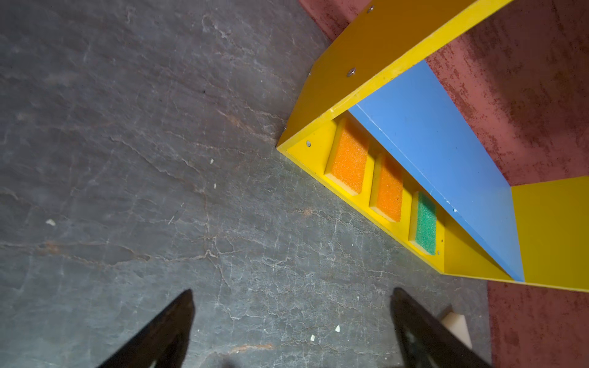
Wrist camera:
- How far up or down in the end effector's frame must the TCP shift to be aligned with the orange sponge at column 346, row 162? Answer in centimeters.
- down by 4.1 centimeters
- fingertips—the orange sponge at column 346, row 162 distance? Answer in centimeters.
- ~28.2 centimeters
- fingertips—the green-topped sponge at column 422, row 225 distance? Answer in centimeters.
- ~44.9 centimeters
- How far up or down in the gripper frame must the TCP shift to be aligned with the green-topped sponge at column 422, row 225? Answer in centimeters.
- down by 18.8 centimeters
